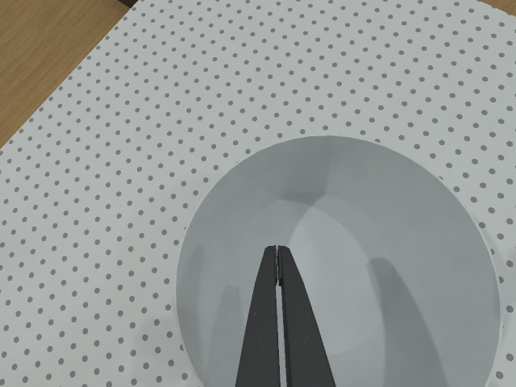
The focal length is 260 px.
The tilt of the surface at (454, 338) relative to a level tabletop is 85°.
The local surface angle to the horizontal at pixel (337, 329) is 0°.
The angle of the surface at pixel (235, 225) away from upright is 21°.
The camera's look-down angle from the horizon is 77°.
